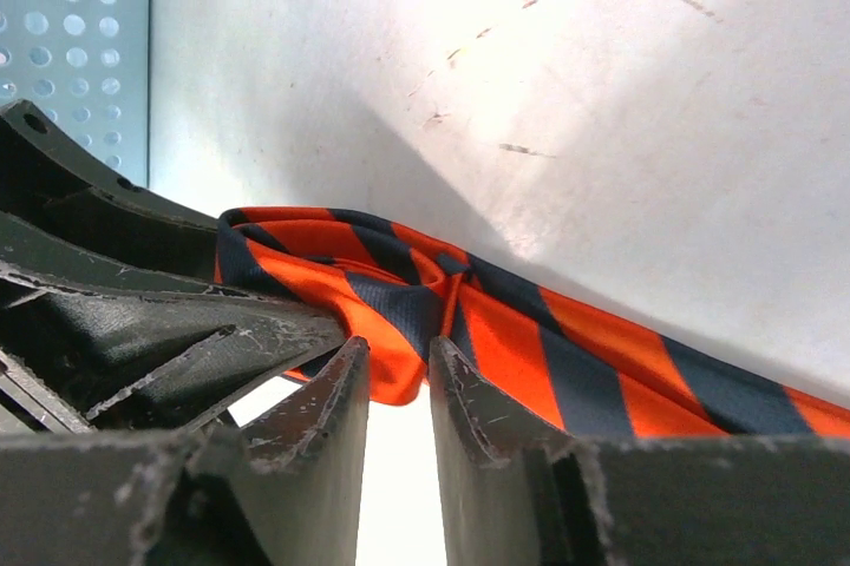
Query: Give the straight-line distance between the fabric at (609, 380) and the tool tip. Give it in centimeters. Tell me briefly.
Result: approx 5.9 cm
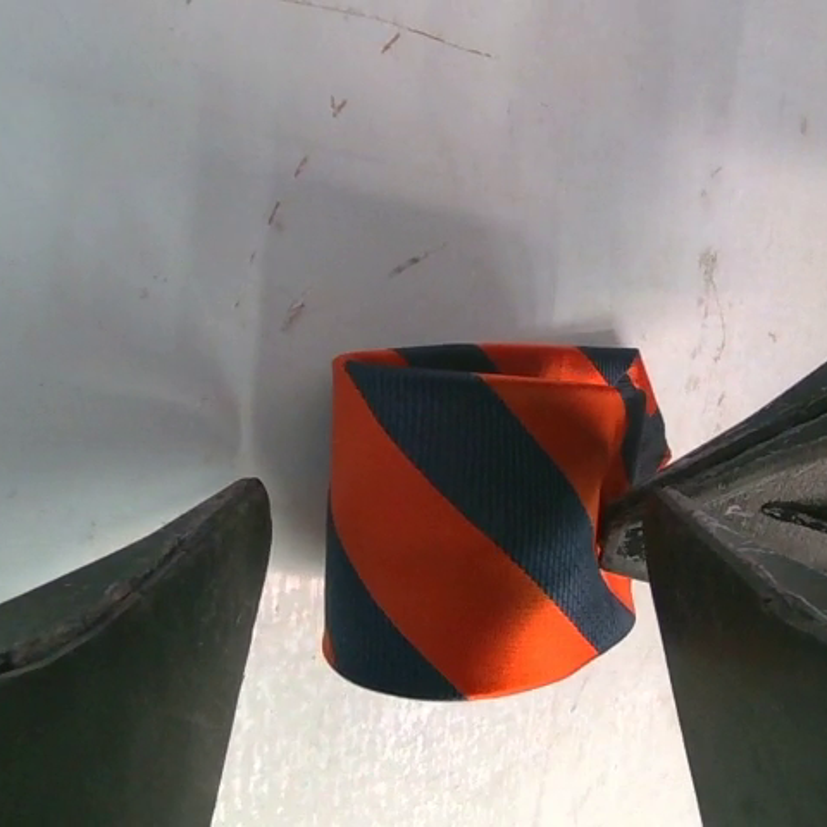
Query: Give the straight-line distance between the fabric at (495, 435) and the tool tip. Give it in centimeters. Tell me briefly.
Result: approx 1.9 cm
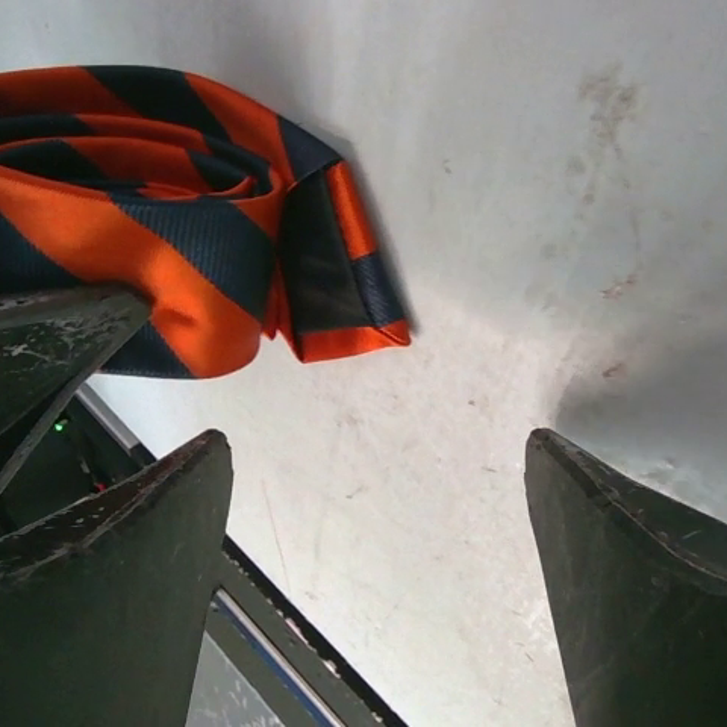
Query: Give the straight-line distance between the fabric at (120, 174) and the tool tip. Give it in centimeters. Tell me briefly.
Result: approx 9.2 cm
